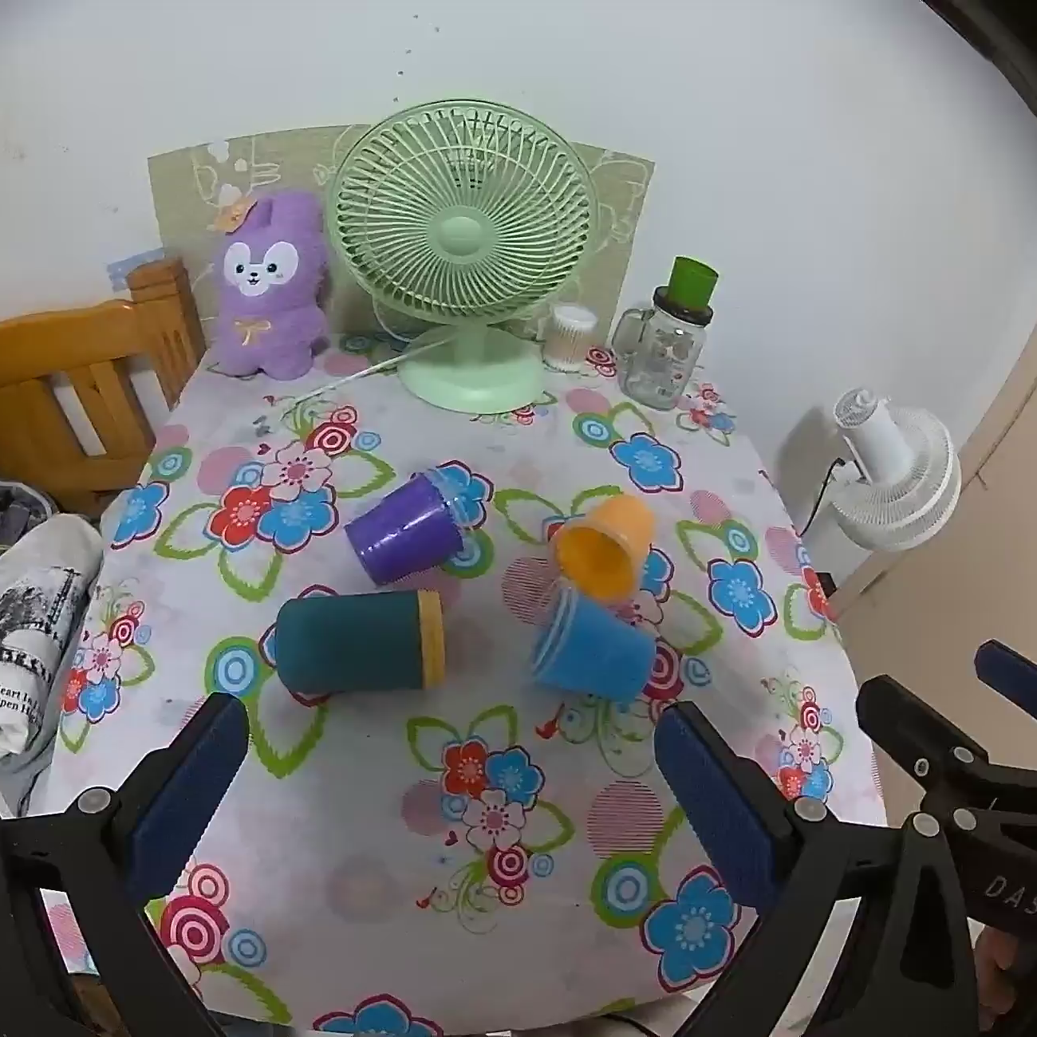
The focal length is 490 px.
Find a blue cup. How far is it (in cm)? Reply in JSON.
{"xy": [587, 649], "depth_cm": 29.5}
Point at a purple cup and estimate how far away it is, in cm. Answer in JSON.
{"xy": [410, 530], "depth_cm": 34.7}
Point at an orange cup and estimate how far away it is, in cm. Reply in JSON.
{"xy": [587, 556], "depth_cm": 38.1}
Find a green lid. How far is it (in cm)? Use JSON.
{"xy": [693, 282], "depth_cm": 41.9}
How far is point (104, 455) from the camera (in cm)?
69.1
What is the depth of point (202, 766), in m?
0.086
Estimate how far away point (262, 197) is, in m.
0.416
